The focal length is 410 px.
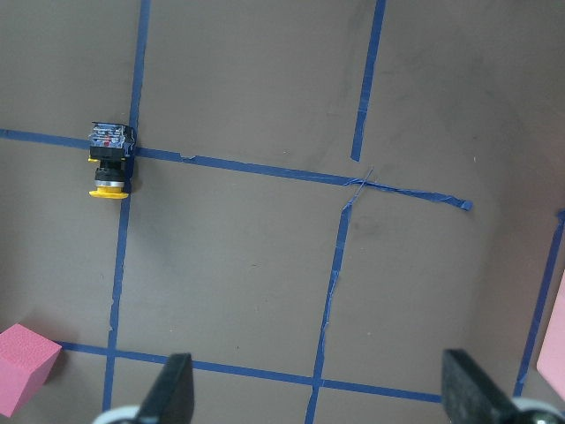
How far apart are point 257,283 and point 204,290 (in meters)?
0.061

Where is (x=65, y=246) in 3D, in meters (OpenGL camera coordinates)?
(-0.246, -0.038, -0.463)

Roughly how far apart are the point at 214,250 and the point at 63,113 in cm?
22.1

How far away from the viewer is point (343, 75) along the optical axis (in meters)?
0.430

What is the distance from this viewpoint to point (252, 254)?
460 mm

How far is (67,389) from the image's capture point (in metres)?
0.488

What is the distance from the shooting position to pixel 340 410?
1.592 ft

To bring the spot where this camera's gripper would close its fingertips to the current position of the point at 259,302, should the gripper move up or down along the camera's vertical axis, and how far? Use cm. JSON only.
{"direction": "down", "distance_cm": 4.4}

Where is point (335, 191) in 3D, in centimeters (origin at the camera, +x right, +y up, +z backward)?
(5.7, 2.4, -44.8)

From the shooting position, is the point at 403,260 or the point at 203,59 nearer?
the point at 203,59

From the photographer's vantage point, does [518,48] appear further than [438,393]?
No

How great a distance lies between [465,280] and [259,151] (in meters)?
0.271

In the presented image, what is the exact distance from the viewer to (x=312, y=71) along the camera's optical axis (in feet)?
1.411

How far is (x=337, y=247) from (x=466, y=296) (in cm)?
15.7

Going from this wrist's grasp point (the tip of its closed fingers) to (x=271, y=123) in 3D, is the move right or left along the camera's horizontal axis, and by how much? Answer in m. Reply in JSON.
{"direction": "left", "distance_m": 0.025}

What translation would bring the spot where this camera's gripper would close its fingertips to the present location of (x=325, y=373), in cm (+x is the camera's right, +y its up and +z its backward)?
(3.7, -12.9, -31.9)

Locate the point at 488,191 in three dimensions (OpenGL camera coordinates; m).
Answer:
(0.223, 0.024, -0.445)

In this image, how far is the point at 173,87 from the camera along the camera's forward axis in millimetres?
435

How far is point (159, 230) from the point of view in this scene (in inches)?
18.04

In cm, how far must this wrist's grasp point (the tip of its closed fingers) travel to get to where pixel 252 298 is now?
31.3

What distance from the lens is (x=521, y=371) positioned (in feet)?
1.557

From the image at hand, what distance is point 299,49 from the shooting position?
0.427 m

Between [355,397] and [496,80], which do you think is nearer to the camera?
[496,80]

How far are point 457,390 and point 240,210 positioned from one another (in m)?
0.343

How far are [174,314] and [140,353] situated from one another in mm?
64
